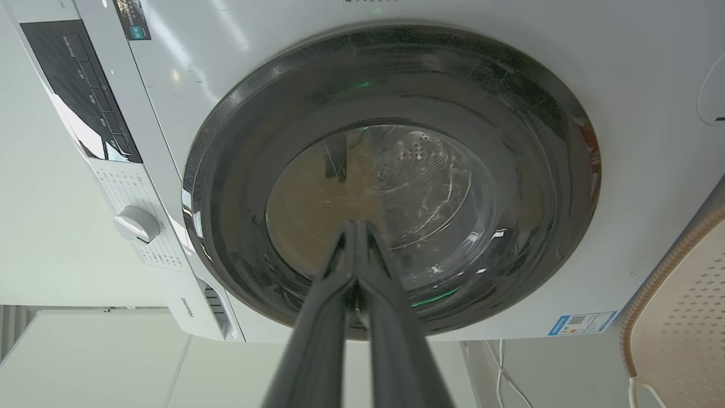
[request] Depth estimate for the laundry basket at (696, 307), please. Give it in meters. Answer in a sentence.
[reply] Measured from the camera, the laundry basket at (696, 307) is 0.401 m away.
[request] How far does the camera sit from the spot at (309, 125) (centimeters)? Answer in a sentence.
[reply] In this image, the depth of the spot at (309, 125) is roughly 31.4 cm.
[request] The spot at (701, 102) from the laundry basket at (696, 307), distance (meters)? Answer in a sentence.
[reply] The real-world distance between the spot at (701, 102) and the laundry basket at (696, 307) is approximately 0.255 m.
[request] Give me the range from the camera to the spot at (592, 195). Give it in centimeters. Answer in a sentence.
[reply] The camera sees the spot at (592, 195) at a depth of 37.7 cm.
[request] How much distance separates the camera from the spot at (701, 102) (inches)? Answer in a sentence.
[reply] Seen from the camera, the spot at (701, 102) lies at a depth of 14.1 in.
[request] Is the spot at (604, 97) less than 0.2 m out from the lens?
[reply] No.
